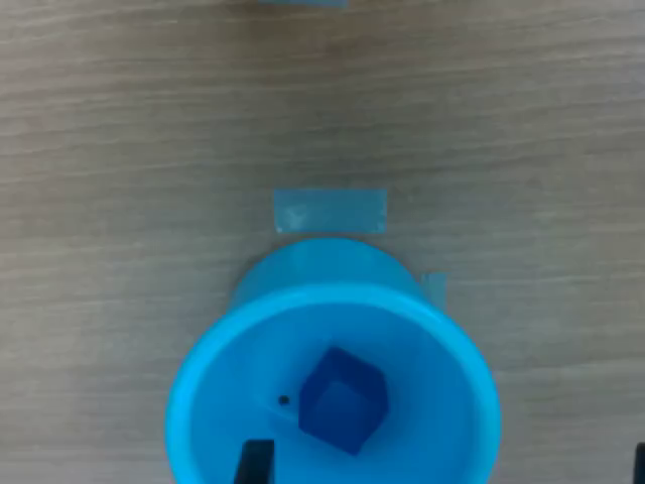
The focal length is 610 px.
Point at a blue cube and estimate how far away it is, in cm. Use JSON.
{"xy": [344, 407], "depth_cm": 23.1}
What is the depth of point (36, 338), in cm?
25.4
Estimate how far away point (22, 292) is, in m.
0.248
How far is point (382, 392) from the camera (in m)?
0.240
